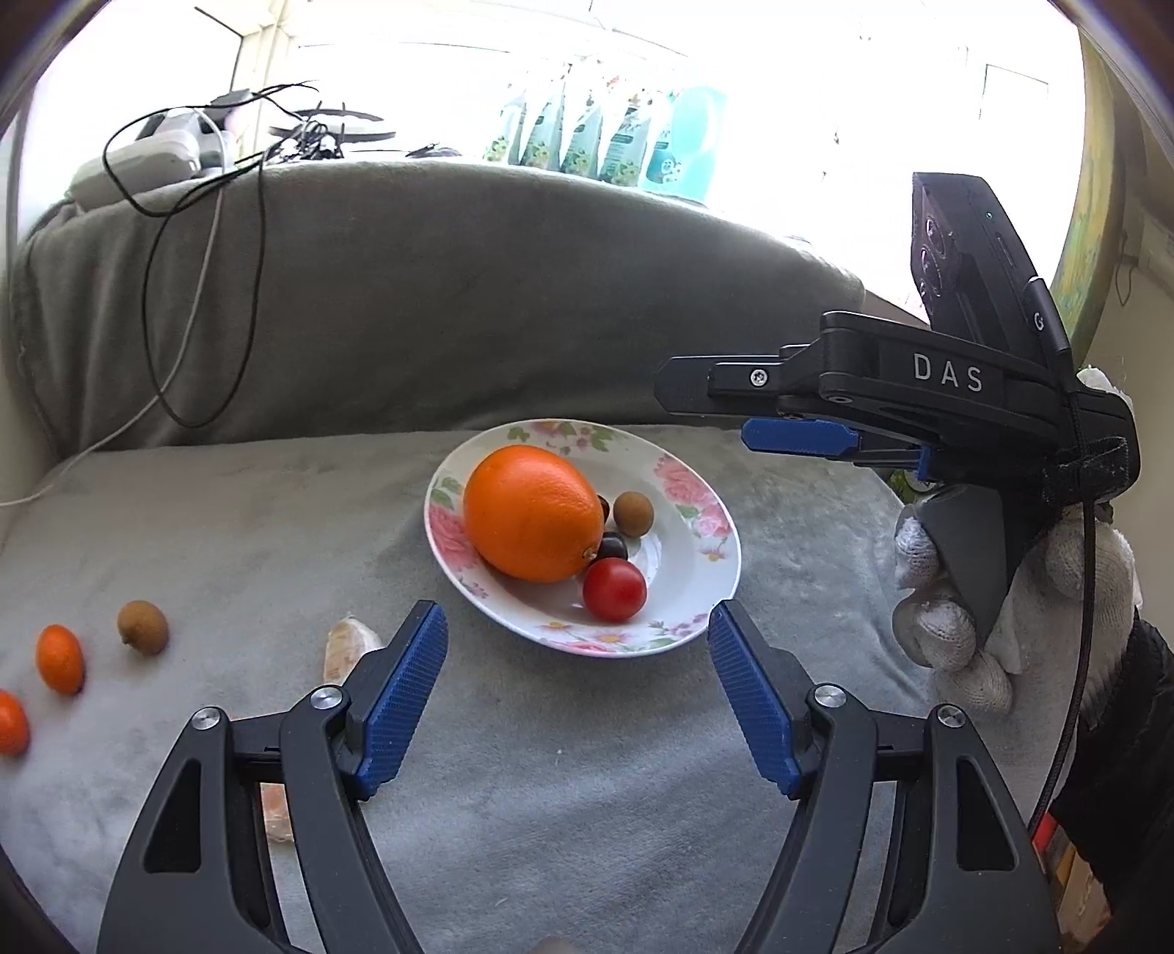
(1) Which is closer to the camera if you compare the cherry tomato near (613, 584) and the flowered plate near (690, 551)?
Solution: It looks like the cherry tomato is nearer.
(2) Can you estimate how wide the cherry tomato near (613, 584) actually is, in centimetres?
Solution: Maybe 3.2 cm.
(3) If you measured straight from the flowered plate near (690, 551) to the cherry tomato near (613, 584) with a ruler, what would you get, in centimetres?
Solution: Somewhere around 7.0 cm.
